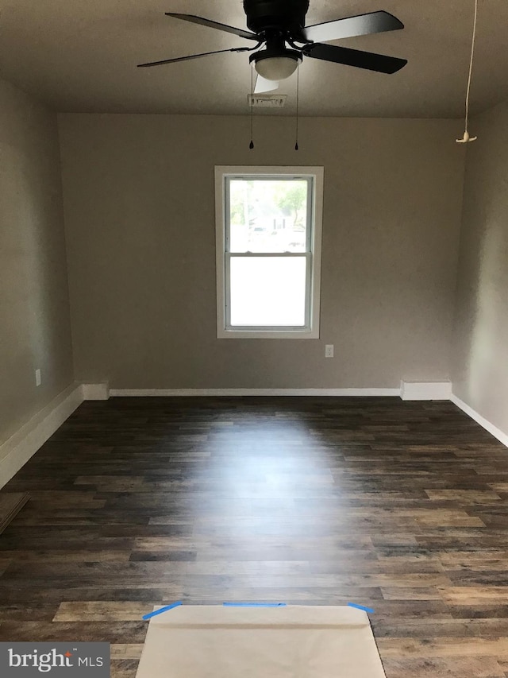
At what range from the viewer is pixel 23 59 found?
2705 millimetres

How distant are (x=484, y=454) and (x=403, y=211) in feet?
7.02

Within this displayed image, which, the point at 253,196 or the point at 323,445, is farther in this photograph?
the point at 253,196

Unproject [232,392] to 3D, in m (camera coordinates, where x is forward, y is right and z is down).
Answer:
(4.47, -0.20, 0.50)

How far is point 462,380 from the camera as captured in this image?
421 centimetres

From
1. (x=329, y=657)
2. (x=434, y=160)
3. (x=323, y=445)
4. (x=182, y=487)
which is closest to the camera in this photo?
(x=329, y=657)

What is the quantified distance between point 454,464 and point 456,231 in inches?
84.2

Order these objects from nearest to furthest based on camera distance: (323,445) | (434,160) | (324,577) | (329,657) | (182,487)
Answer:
(329,657), (324,577), (182,487), (323,445), (434,160)

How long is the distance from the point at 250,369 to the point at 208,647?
9.33 feet

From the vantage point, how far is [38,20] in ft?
7.25

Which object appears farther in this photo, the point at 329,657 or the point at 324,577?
the point at 324,577

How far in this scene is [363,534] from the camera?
94.5 inches

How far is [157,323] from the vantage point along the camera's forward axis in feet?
14.3

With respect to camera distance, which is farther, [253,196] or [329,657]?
[253,196]

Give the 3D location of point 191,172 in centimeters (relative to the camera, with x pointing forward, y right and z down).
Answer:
(412, -54, -144)

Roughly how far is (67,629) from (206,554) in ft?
2.15

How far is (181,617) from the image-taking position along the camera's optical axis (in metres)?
1.87

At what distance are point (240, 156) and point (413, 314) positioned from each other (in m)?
2.08

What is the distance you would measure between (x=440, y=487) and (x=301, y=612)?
53.1 inches

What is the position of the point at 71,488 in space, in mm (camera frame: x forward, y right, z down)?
(2850, -1093, 891)

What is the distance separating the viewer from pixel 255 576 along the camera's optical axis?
2.11 metres

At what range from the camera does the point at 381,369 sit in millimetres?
4465

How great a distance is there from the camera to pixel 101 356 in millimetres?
4371
